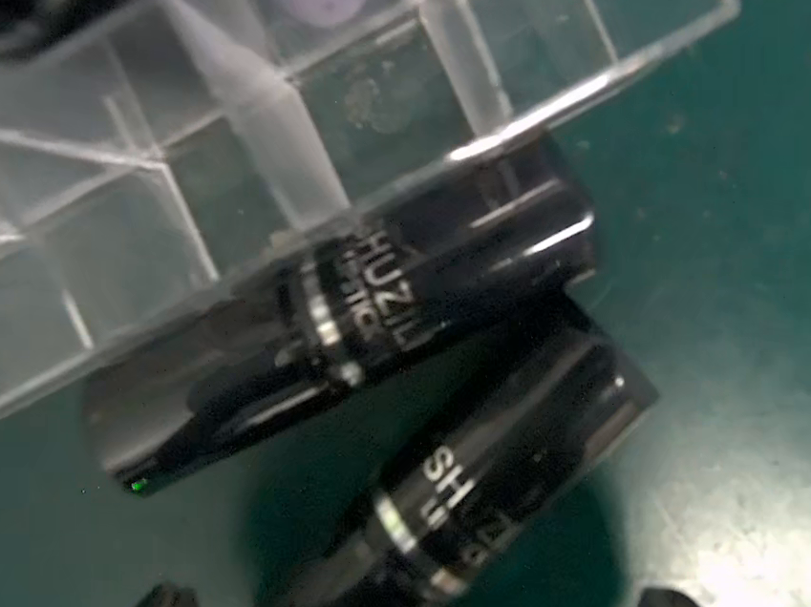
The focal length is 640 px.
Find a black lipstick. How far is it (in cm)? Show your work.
Position in the image: (538, 418)
Edges: (368, 492), (467, 587)
Size in the image = sqrt((467 - 368)**2 + (587 - 492)**2) = 137 px
Actual size ~ 1.9 cm
Distance = focal length * actual size / size in the image = 640 * 1.9 / 137 = 8.9 cm
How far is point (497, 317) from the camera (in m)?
0.092
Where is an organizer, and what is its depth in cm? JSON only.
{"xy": [3, 231], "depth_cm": 10.4}
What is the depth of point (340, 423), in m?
0.105
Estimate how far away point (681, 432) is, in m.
0.101
